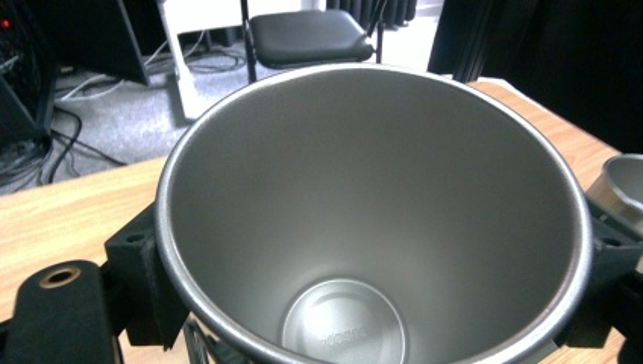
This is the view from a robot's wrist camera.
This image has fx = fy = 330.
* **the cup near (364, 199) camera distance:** 11.9 centimeters
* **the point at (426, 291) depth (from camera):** 10.8 centimeters
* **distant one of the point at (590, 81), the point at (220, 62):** the point at (220, 62)
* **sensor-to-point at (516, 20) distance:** 127.7 centimeters
